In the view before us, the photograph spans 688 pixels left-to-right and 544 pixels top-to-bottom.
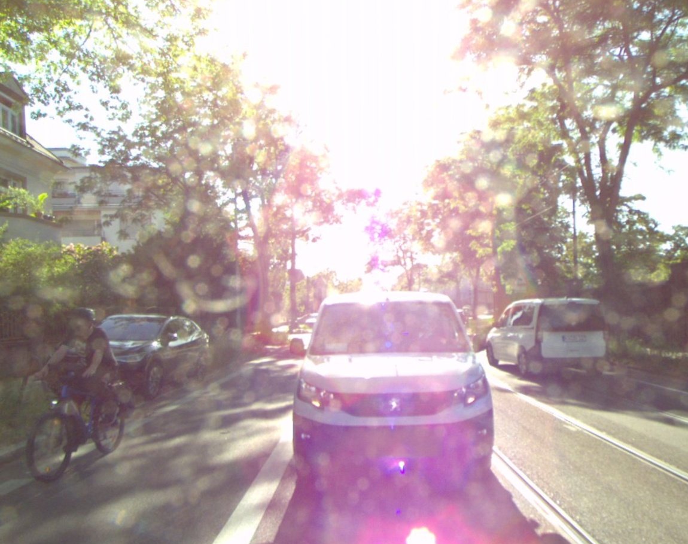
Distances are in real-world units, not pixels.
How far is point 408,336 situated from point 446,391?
1.86 meters

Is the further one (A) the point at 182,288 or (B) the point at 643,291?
(A) the point at 182,288

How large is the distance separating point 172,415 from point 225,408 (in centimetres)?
91

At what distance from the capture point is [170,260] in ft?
90.8

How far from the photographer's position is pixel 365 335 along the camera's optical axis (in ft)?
21.4

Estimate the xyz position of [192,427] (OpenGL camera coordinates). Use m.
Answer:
(-2.30, -2.41, -8.45)

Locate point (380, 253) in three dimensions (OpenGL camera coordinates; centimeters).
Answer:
(543, 238, -7687)

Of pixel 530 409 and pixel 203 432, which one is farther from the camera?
pixel 530 409

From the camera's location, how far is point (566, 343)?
33.8 ft

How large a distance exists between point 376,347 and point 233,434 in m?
2.72

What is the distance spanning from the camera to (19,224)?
807 inches

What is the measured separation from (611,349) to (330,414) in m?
8.09

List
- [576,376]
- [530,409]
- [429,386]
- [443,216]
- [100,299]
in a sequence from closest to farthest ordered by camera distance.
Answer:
[429,386]
[530,409]
[576,376]
[100,299]
[443,216]

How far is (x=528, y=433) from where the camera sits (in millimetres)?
6946

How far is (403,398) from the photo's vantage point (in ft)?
14.0

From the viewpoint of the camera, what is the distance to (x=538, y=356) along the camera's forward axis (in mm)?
11110

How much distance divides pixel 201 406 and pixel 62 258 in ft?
41.2

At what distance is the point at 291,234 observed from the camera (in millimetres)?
41299

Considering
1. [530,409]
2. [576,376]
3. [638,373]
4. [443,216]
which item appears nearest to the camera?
[530,409]

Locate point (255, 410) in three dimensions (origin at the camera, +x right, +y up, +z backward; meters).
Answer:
(-1.51, -2.47, -9.56)

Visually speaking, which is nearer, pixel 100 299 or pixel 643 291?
pixel 643 291

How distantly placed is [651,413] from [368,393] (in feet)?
19.9

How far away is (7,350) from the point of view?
1307cm
